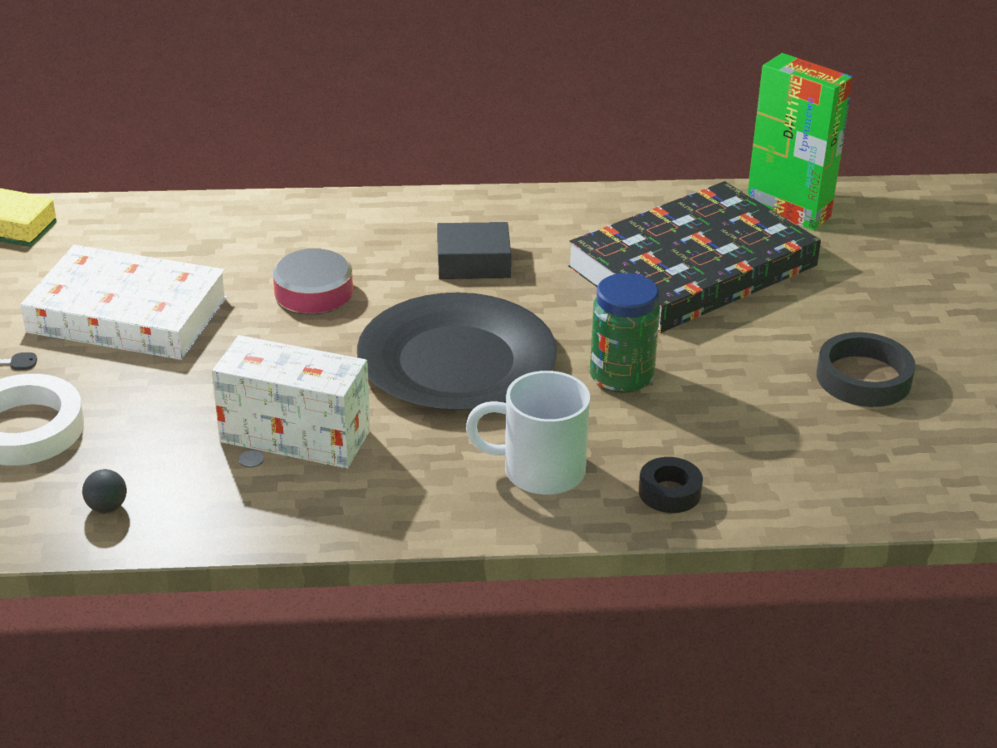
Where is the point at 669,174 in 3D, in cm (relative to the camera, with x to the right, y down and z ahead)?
(34.3, -40.1, 331.0)

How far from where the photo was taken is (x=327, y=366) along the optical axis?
1.536 m

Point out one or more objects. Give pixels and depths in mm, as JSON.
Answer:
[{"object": "ball", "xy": [104, 490], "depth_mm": 1471}]

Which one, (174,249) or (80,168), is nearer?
(174,249)

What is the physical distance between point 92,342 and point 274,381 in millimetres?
288

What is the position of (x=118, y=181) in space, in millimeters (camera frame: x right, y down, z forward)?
(-751, -380, 3255)

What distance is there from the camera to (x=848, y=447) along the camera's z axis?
1587 millimetres

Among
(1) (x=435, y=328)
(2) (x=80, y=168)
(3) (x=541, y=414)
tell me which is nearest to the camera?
(3) (x=541, y=414)

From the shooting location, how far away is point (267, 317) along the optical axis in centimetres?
175.1

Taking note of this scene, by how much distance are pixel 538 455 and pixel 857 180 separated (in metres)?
0.713

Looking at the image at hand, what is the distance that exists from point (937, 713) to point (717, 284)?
2.512 ft

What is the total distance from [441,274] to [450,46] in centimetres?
205.8

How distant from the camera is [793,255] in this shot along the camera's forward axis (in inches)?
71.26

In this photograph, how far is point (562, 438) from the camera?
1.488m

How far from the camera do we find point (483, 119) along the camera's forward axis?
348.6 cm

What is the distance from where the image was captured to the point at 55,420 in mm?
1565

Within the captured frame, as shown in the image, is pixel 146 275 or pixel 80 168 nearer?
pixel 146 275

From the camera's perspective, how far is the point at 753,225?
1849 mm
